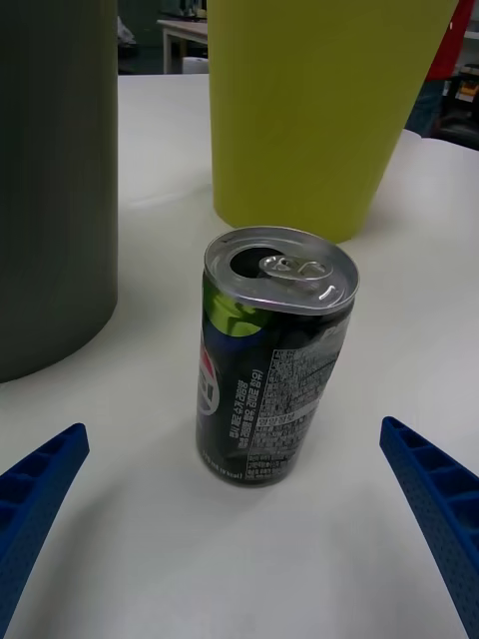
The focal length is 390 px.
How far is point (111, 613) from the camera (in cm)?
13.9
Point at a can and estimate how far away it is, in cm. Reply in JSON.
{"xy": [272, 354], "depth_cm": 12.3}
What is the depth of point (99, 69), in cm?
16.3
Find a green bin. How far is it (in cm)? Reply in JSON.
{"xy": [320, 110], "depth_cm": 27.7}
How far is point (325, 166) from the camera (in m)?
0.306
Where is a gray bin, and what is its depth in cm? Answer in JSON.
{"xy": [54, 180], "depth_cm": 16.4}
